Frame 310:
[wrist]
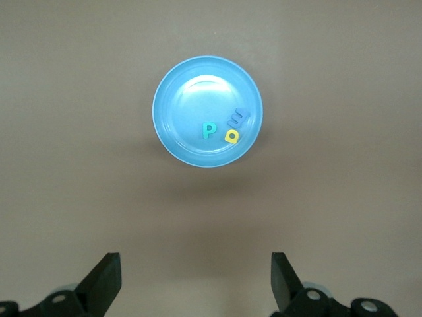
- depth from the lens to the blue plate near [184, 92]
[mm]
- 469 mm from the camera.
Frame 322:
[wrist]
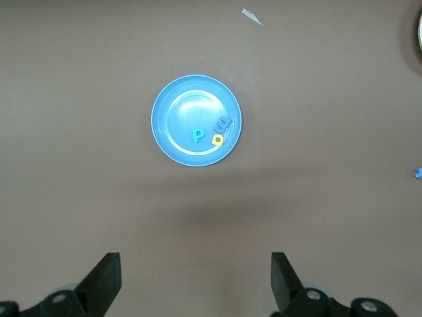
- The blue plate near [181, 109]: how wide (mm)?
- 200 mm, roughly.
